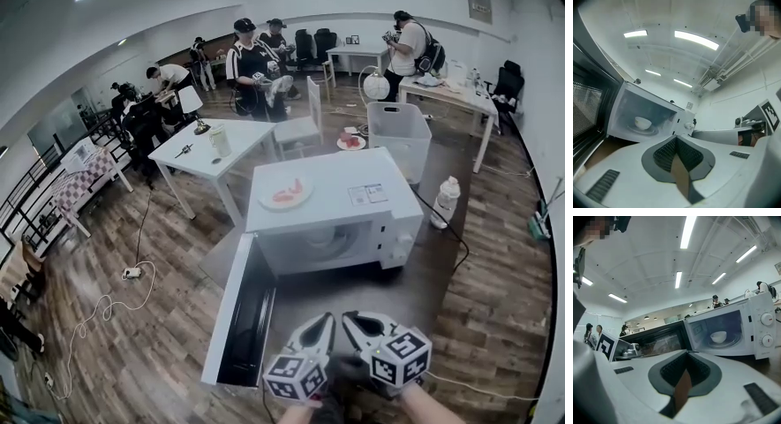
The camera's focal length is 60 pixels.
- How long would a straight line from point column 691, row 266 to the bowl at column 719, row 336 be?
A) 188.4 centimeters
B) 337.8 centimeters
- B) 337.8 centimeters
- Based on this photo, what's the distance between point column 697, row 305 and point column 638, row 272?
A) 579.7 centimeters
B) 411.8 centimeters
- B) 411.8 centimeters
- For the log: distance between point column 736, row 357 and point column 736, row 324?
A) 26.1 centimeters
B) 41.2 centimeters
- A) 26.1 centimeters
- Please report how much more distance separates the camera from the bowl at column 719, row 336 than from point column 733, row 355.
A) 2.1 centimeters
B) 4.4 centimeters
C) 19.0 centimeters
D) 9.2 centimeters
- D) 9.2 centimeters
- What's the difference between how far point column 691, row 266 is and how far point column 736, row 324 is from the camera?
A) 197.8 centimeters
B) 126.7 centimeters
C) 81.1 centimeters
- A) 197.8 centimeters
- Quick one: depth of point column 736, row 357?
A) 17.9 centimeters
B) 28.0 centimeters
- A) 17.9 centimeters
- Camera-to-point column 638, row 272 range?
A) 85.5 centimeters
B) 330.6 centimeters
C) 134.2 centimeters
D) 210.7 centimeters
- D) 210.7 centimeters
